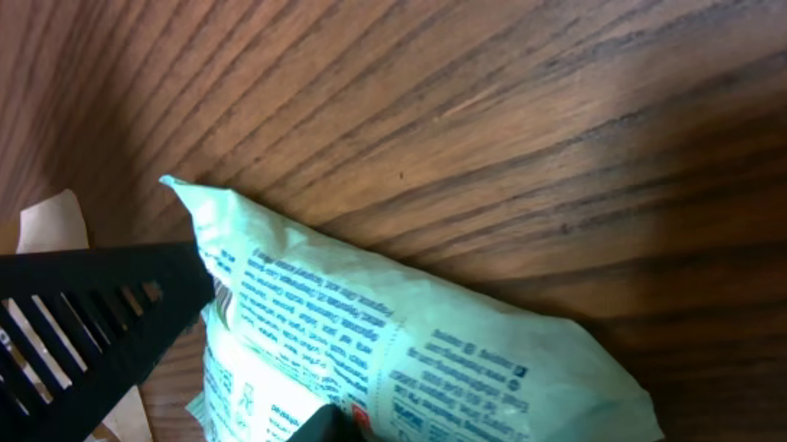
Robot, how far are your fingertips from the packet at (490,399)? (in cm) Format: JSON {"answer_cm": 2.5}
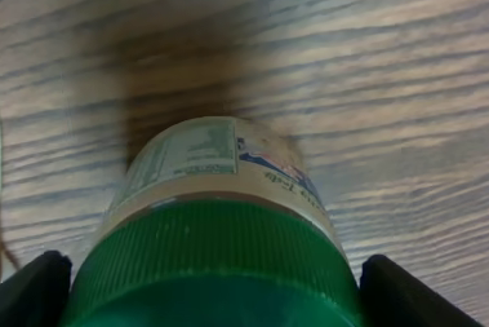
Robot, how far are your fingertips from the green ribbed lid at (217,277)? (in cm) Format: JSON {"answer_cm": 2.6}
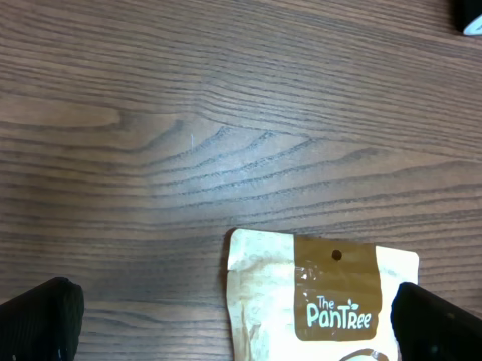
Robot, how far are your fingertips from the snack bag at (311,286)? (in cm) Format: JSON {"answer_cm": 13.3}
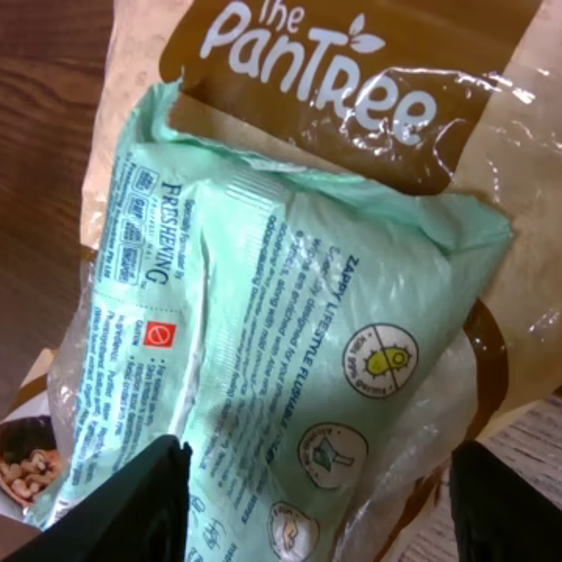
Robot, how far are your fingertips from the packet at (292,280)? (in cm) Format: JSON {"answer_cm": 3.6}
